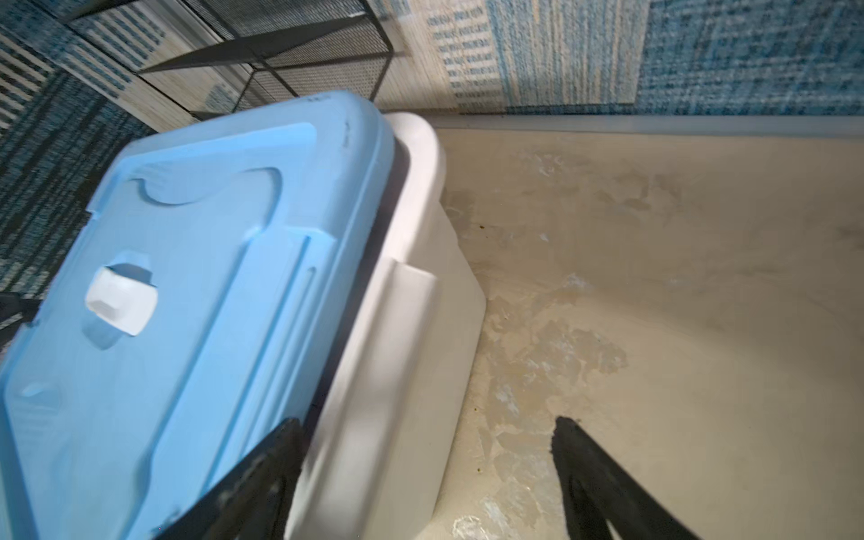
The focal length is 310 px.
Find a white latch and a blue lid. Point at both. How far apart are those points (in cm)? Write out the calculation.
White latch: at (121, 299), depth: about 16.6 cm
Blue lid: at (232, 207), depth: about 14.8 cm
Difference across the image: about 8.5 cm
Depth difference = 16.6 - 14.8 = 1.8 cm
Total distance = sqrt(difference across the image^2 + depth difference^2) = sqrt(8.5^2 + 1.8^2) = 8.7 cm
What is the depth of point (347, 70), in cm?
39.8
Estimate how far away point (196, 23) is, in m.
0.478
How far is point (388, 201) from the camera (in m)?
0.130
